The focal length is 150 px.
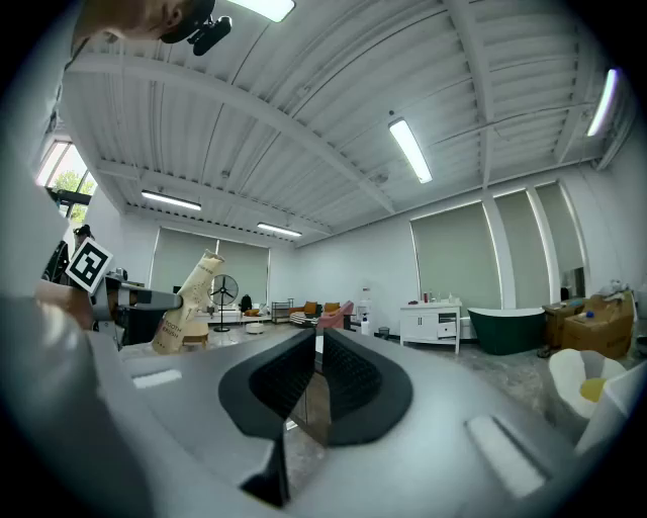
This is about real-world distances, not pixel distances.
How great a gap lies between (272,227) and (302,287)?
2.45 metres

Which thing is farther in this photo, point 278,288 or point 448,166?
point 278,288

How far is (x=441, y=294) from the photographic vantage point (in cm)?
234.3

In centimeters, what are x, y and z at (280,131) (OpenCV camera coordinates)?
(-43.7, -128.7, 128.3)

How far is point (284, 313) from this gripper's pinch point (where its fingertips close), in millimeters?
4781

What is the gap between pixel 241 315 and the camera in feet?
12.61

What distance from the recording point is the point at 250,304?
13.502ft

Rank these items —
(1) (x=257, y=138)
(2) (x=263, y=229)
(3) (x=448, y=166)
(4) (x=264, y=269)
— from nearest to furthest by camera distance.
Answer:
(1) (x=257, y=138) → (3) (x=448, y=166) → (2) (x=263, y=229) → (4) (x=264, y=269)

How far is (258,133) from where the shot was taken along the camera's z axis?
1410 millimetres

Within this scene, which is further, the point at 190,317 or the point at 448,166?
the point at 448,166

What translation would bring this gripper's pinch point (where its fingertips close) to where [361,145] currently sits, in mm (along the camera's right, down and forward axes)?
(490, -1450, 1540)

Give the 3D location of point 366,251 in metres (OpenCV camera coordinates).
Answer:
(1.040, -0.112, 3.575)

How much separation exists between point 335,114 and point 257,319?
4199 millimetres

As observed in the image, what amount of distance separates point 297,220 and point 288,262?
2.09 metres

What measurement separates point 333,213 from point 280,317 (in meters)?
3.30

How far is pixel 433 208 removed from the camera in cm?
264.2

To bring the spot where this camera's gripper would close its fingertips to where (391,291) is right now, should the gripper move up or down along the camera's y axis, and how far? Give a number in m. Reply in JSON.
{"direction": "down", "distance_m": 0.695}

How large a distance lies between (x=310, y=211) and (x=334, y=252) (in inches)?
55.80

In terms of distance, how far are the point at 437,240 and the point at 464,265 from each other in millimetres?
699

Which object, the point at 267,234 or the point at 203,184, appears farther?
the point at 267,234

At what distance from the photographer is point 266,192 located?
100.87 inches

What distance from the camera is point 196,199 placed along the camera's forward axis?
248.5 cm

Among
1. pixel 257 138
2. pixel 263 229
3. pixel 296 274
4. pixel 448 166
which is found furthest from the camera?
pixel 296 274

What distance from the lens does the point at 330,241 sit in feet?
14.65

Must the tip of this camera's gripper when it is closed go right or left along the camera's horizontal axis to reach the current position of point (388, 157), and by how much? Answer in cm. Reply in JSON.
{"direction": "right", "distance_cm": 91.6}

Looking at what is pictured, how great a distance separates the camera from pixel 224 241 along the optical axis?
4085 mm

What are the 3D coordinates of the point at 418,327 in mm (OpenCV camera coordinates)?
(1523, 1143, 2090)
